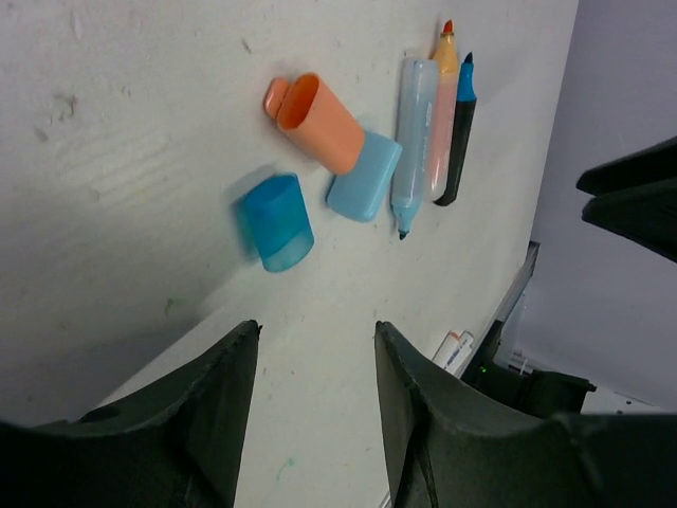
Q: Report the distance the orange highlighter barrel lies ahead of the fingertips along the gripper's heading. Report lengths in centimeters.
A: Roughly 15.6 cm ahead of the tips.
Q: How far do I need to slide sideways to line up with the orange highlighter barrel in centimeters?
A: 6.6 cm right to line up with the orange highlighter barrel.
